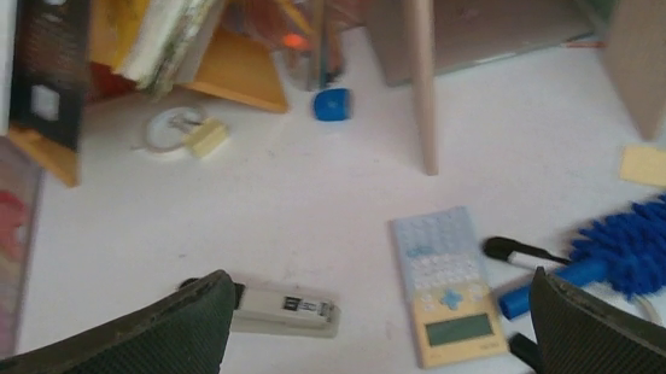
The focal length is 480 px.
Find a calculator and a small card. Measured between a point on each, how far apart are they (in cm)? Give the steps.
Calculator: pixel (451, 303), depth ~ 44.7 cm
Small card: pixel (647, 164), depth ~ 52.0 cm
Gap across the image ~ 26.7 cm
Depth gap = 52.0 - 44.7 = 7.3 cm
Distance = sqrt(gap across the image**2 + depth gap**2) = sqrt(26.7**2 + 7.3**2) = 27.7 cm
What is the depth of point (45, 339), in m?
0.507
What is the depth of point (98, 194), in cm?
60.4
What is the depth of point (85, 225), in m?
0.579
